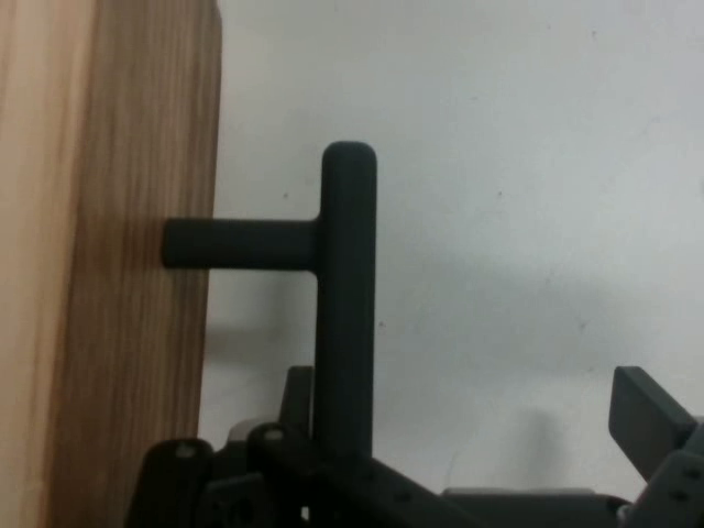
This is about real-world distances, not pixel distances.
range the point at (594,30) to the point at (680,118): 0.046 metres
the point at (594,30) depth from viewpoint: 0.256 metres
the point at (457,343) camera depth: 0.235 metres
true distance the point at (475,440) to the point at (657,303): 0.081 metres
